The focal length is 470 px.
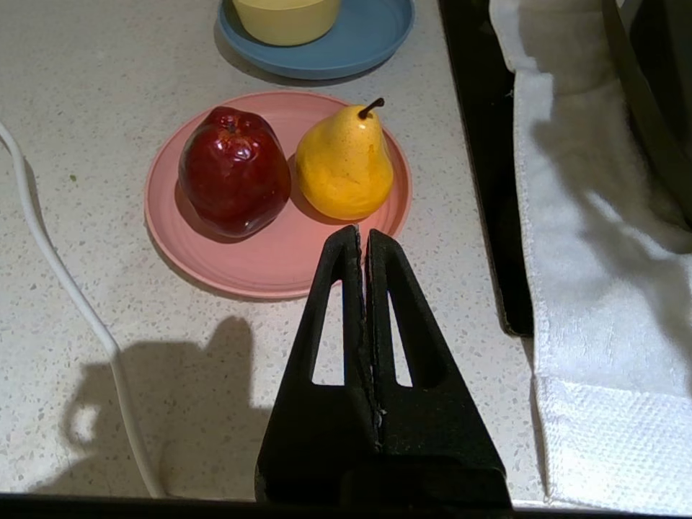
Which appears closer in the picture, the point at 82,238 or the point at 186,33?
the point at 82,238

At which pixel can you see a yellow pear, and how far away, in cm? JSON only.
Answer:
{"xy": [344, 162], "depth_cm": 30.5}

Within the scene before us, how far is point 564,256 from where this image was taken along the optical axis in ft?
1.153

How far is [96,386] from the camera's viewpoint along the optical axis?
0.280 metres

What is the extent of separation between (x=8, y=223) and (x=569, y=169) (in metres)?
0.443

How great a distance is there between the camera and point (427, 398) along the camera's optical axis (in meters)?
0.082

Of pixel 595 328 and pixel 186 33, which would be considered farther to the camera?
pixel 186 33

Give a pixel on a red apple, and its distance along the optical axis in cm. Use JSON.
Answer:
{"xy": [233, 179], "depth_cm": 28.4}

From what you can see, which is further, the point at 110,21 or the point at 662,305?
the point at 110,21

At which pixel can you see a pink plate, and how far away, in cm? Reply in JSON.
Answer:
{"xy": [224, 267], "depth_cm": 32.6}

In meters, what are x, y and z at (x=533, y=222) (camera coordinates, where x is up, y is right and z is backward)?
(0.028, 0.141, -0.367)

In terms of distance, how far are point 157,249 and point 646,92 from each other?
0.369m

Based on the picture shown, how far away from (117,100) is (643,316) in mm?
453

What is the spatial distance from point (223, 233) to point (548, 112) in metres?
0.307

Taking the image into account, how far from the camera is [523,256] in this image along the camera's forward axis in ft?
1.163

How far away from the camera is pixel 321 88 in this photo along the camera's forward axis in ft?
1.456

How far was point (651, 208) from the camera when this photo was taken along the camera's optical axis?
37.6 cm

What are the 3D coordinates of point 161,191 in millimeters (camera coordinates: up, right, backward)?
(51, -139, -342)

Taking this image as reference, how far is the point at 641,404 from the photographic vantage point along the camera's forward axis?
29.8 cm

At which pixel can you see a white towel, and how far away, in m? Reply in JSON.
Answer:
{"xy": [612, 303], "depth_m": 0.330}

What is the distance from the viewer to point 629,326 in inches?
12.65
